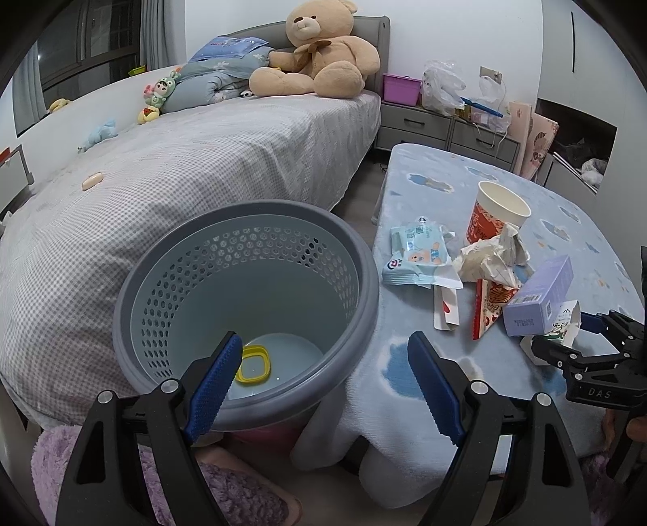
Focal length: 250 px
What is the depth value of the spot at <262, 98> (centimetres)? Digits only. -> 93.5
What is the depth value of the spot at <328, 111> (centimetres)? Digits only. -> 65.0
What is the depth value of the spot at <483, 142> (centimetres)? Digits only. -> 114.0
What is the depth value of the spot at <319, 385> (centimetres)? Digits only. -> 14.4
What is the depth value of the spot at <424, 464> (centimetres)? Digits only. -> 12.1
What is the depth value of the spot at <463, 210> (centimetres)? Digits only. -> 33.8
